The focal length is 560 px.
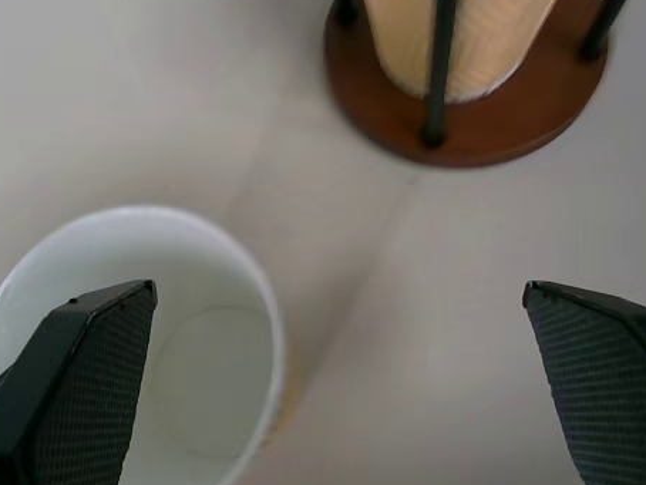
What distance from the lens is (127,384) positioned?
0.086 metres

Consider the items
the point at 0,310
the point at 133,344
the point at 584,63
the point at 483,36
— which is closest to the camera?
the point at 133,344

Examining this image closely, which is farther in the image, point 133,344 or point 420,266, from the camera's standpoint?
point 420,266

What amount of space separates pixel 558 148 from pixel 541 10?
55 mm

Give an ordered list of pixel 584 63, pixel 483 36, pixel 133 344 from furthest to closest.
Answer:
pixel 584 63 → pixel 483 36 → pixel 133 344

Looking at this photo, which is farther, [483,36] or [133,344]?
[483,36]

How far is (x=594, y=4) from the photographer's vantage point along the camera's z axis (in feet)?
0.719

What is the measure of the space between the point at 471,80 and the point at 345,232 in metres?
0.070

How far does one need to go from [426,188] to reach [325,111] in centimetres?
5.1

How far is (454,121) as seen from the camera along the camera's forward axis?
21.4 centimetres

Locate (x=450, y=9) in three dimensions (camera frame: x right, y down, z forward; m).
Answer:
(0.033, -0.061, 0.151)

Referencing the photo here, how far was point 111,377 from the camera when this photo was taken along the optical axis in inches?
3.09

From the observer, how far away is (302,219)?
217mm

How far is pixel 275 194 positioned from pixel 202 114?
0.048 m

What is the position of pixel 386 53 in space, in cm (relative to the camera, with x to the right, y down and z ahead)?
(2.3, -6.9, 20.7)

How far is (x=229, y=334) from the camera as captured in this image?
0.200 metres

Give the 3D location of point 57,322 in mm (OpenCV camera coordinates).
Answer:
(-35, 11, 71)

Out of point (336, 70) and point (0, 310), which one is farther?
point (336, 70)

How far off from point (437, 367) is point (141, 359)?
125 mm

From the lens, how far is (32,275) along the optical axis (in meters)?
0.132

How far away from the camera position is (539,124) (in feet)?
0.692

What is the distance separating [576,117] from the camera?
0.702 feet
